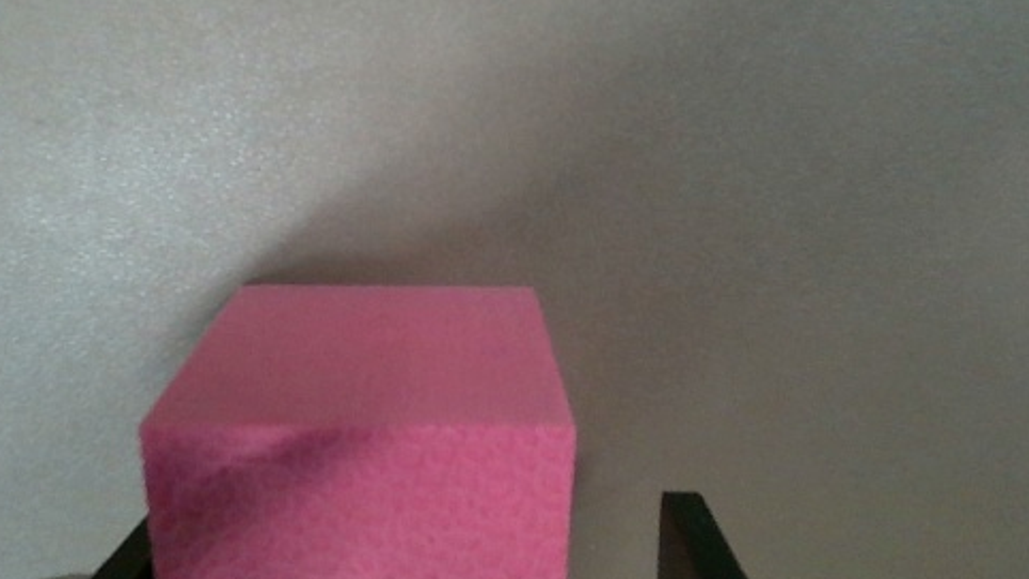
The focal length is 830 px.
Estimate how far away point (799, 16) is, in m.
0.162
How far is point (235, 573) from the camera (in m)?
0.117
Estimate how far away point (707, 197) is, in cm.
17.0
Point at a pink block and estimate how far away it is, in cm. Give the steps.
Location: (357, 447)
Endpoints: (150, 508), (568, 508)
Apparent size = 568 - 150 = 418 px
Real size ≈ 5.8 cm
Distance = focal length · real size / apparent size = 830 · 5.8 / 418 = 11.5 cm
